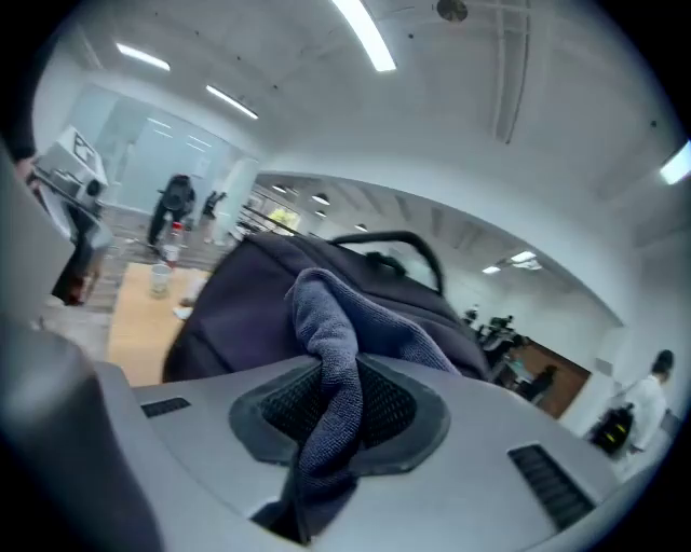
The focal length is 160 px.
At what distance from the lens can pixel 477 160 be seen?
150.3 centimetres

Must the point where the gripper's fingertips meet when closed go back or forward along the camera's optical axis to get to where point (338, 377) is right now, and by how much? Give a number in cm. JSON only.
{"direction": "back", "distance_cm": 2.1}

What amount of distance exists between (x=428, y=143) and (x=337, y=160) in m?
1.57

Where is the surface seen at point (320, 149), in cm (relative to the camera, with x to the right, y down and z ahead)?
(-46.9, -258.6, 288.8)

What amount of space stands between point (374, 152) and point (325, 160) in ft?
3.31

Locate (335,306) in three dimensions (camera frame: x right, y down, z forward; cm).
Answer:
(-0.5, 2.2, 10.9)

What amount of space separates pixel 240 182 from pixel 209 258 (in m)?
2.85

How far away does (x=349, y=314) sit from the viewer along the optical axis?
0.11 m

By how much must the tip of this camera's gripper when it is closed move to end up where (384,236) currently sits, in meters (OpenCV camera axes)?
(0.058, -0.098, 0.084)

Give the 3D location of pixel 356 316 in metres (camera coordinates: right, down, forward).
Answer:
(0.010, 0.029, 0.108)

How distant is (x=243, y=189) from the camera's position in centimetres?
404.9

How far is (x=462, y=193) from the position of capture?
1.62m

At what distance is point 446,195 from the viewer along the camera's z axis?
5.642 ft

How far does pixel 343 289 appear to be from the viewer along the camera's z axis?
114mm

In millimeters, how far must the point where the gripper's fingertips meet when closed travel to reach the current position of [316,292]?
42

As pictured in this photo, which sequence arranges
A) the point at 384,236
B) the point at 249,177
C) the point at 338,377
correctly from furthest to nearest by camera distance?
the point at 249,177
the point at 384,236
the point at 338,377

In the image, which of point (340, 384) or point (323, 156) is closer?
point (340, 384)

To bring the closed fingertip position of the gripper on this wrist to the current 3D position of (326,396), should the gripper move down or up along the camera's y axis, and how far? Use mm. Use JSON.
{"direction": "down", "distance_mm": 24}

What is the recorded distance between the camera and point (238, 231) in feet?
14.73

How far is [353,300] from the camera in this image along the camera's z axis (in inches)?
4.37

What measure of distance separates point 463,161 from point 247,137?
16.296ft

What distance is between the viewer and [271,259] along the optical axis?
14.5 centimetres

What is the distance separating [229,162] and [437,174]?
16.008 feet

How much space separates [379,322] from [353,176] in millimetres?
2839

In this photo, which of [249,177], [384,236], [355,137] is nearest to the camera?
[384,236]

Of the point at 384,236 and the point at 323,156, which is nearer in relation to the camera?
the point at 384,236

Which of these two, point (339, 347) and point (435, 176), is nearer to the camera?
point (339, 347)
